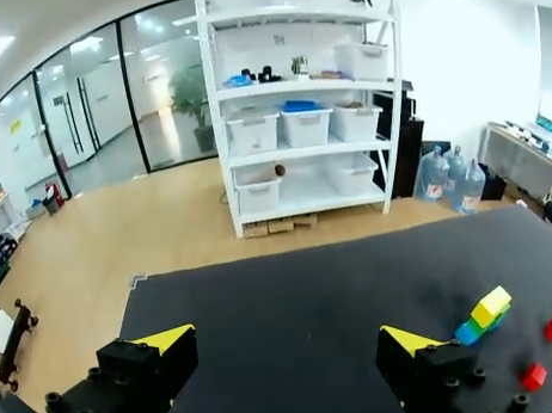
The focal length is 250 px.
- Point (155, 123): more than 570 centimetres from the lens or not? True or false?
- false
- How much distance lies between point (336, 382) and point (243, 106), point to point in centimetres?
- 174 centimetres
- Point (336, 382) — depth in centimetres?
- 26 centimetres
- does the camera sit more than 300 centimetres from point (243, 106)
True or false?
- false
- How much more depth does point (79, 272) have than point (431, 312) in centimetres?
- 115 centimetres
